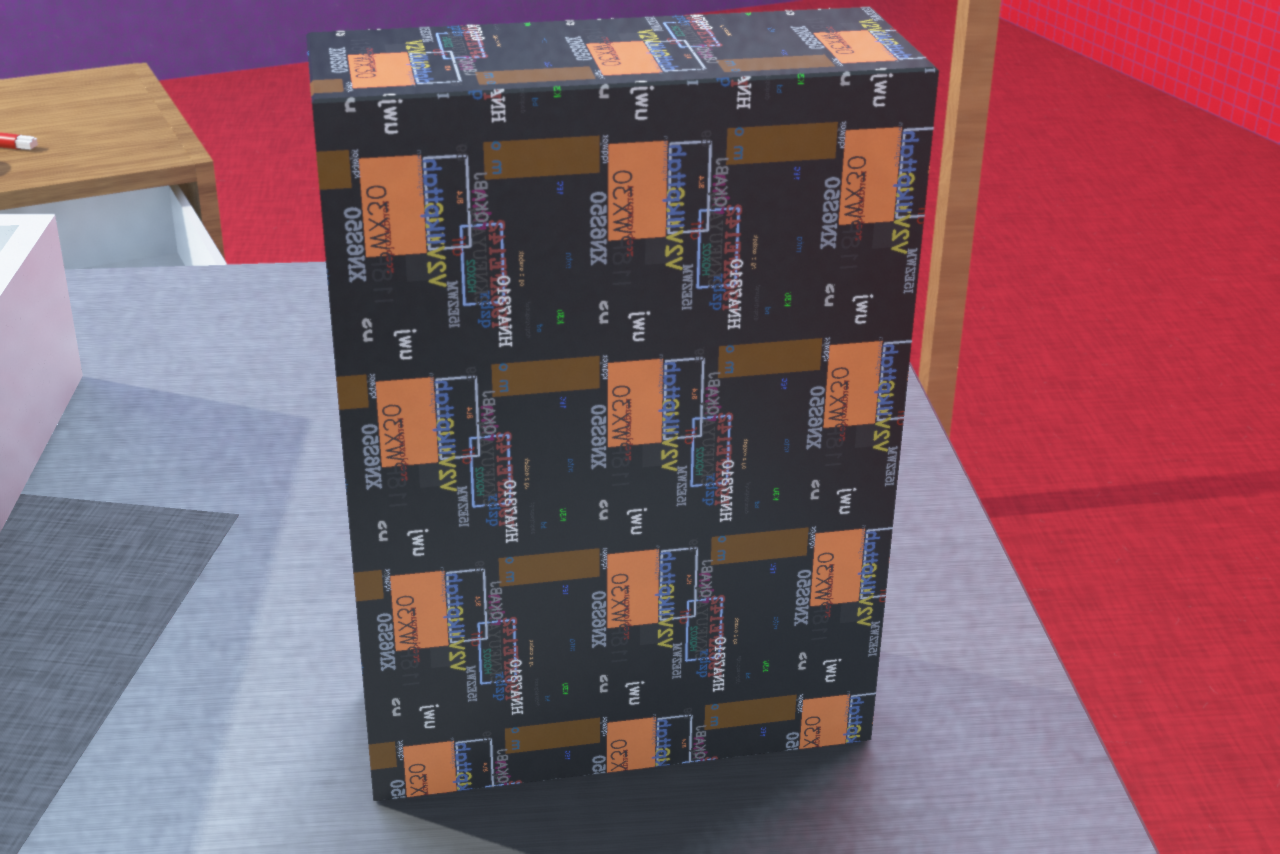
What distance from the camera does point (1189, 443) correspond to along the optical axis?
7.230 ft

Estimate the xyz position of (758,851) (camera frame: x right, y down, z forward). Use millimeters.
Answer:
(34, 122, 489)

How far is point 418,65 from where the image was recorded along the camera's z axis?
1.379 ft

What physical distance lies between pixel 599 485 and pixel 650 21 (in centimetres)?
12.6

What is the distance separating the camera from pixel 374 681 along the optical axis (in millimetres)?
483

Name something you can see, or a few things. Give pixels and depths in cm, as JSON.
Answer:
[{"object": "box", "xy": [619, 380], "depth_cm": 45.0}]

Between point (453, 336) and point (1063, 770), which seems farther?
point (1063, 770)

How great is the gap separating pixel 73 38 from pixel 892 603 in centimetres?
307.2

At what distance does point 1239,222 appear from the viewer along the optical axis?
284.3cm

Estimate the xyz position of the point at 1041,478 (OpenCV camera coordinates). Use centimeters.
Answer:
(50.2, 6.4, 212.4)

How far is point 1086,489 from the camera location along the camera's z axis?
82.78 inches

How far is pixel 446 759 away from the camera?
502 millimetres

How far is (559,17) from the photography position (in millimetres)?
3725

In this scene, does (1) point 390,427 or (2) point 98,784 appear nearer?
(1) point 390,427

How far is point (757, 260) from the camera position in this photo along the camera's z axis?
0.44 m

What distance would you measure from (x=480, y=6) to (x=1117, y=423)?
191.6cm

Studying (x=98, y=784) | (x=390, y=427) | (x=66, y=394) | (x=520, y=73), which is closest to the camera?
(x=520, y=73)

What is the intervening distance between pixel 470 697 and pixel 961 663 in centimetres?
17.3
